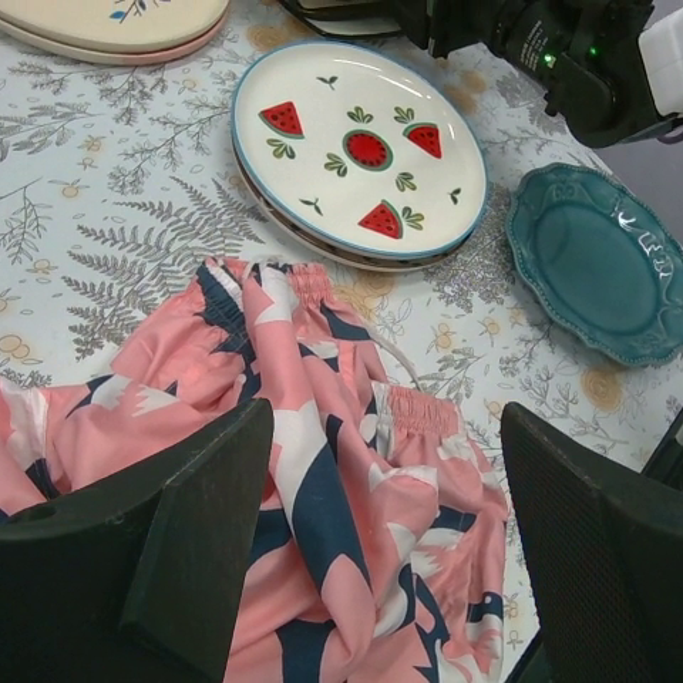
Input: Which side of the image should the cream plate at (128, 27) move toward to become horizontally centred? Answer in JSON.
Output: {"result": "right"}
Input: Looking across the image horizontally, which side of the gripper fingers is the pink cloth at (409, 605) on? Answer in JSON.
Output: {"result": "right"}
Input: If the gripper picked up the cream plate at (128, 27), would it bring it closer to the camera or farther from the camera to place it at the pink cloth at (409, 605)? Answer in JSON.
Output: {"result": "closer"}
